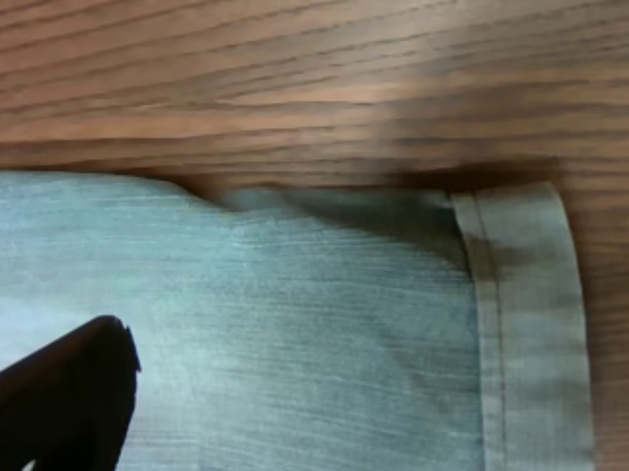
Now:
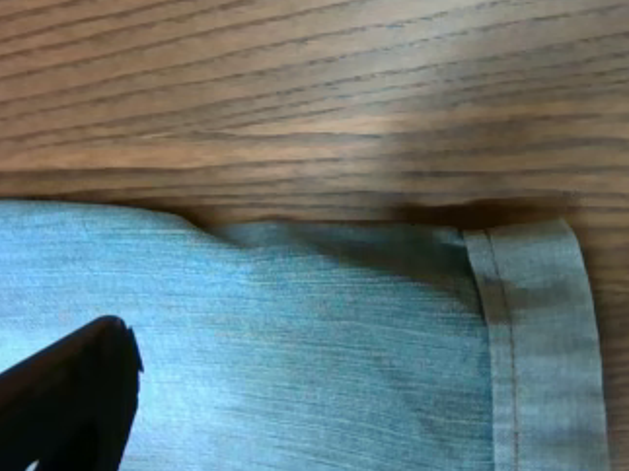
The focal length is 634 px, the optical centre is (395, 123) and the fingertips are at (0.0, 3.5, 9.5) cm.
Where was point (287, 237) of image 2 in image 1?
[280, 201]
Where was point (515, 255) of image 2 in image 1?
[501, 216]
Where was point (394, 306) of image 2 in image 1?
[384, 266]
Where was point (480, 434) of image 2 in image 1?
[468, 388]
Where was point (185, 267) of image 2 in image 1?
[181, 232]
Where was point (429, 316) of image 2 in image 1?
[418, 275]
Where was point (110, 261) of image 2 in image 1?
[106, 229]
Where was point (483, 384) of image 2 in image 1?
[471, 339]
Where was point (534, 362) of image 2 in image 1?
[520, 318]
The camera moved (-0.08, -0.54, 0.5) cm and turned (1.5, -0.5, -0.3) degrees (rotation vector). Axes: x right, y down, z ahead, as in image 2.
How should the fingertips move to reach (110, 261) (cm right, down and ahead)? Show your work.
Same point in image 1: (106, 229)
Lens distortion: small
With the camera's turn undone = (106, 229) rotated by (-1.5, 0.5, 0.3) degrees = (111, 244)
Disparity in y = 244 - 261 = -17 px
Pixels from centre = 244 - 123 = 121 px
Depth = (focal length * move down - pixels from centre * move ahead) / disparity = (634 * (-0.54) - 121 * 0.5) / (-17) = (-342.36 - 60.5) / (-17) = -402.86 / (-17) = 23.7 cm
Right of the camera = (x - centre x) * depth / focal length = (110 - 395) * 23.7 / 634 = -10.7 cm
Down from the camera = (y - centre y) * depth / focal length = (261 - 123) * 23.7 / 634 = 5.2 cm
From the fingertips = (right, down, depth) - fingertips = (-10.7, 5.2, 23.7) - (0.0, 3.5, 9.5) = (-10.7, 1.7, 14.2) cm
If I closed now, would that point be between the fingertips? no
